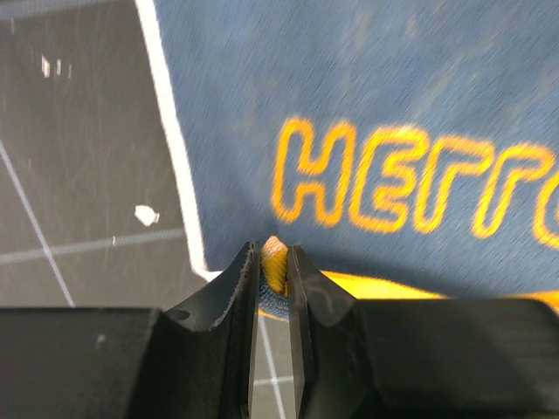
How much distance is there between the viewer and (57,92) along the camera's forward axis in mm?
151

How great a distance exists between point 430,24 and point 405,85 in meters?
0.025

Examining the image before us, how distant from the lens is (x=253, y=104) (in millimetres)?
153

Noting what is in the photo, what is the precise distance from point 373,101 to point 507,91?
60 millimetres

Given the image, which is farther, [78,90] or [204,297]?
[78,90]

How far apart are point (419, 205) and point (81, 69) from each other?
0.552 ft

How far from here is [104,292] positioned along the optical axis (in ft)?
0.620

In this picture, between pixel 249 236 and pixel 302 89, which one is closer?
pixel 302 89

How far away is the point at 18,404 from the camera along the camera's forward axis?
0.094 feet

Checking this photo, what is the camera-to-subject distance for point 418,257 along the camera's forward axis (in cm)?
18.1

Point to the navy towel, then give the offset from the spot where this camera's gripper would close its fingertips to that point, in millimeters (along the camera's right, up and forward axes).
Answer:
(393, 105), offset (54, 66, 4)

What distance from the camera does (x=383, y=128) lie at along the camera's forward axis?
15.7 centimetres

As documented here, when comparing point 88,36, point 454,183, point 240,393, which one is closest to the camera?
point 240,393

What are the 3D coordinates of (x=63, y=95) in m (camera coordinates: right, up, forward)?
(-0.097, 0.052, 0.151)

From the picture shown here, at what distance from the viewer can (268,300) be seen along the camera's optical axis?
0.153 meters

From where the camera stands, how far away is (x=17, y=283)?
186 mm

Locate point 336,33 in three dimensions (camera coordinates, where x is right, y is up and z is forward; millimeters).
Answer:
(24, 74, 143)

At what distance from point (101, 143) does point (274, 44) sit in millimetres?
91
